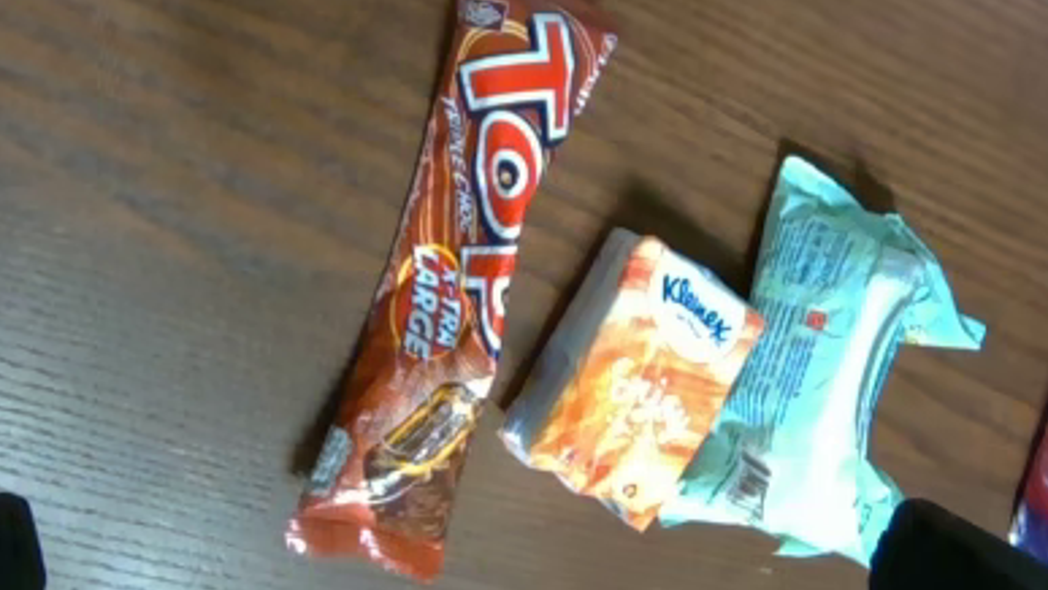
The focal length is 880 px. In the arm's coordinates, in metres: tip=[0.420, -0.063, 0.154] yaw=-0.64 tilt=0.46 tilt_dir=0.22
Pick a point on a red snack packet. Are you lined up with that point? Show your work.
Red snack packet: pixel (532, 47)
Where the gripper would land: (269, 298)
Offset right in the image ≈ 0.064 m
Offset up in the image ≈ 0.069 m
Image right, in the arm's axes = (cos(yaw), sin(yaw)) = (cos(-0.64), sin(-0.64)) = (0.802, -0.597)
Image up, in the arm's axes = (-sin(yaw), cos(yaw)) = (0.597, 0.802)
Move = offset right × image right + offset up × image up = 0.064 × (0.802, -0.597) + 0.069 × (0.597, 0.802) = (0.093, 0.017) m
New position = tip + move = (0.420, -0.063) + (0.093, 0.017) = (0.513, -0.046) m
Distance to move = √(0.093² + 0.017²) = 0.095 m
Lined up (within 0.02 m)? 0.095 ≥ 0.02, so no
